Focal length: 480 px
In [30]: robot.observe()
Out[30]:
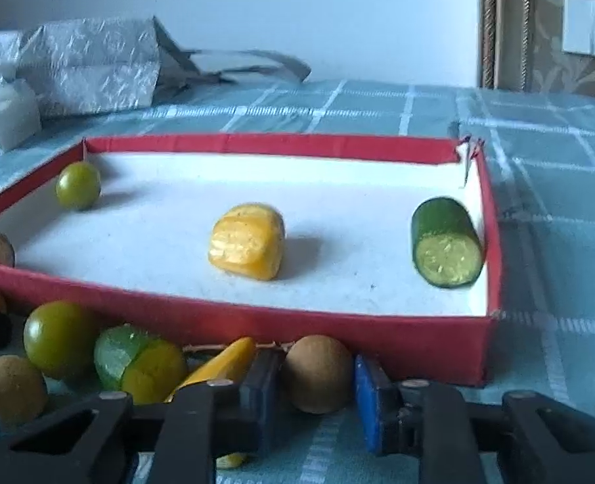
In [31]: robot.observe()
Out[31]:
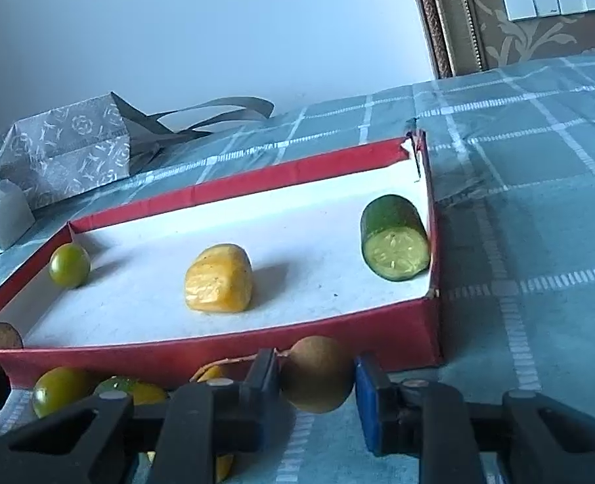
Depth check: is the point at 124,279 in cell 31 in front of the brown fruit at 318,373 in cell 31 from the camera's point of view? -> nope
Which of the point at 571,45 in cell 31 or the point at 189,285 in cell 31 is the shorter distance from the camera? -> the point at 189,285 in cell 31
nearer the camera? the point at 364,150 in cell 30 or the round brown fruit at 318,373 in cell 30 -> the round brown fruit at 318,373 in cell 30
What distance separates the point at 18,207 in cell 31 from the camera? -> ~23.0 in
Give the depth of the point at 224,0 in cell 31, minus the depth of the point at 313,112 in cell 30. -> 9.4 in
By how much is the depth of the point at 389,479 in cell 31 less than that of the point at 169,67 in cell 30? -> 17.7 in
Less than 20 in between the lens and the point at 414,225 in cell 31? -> yep
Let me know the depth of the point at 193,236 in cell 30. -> ~11.6 in
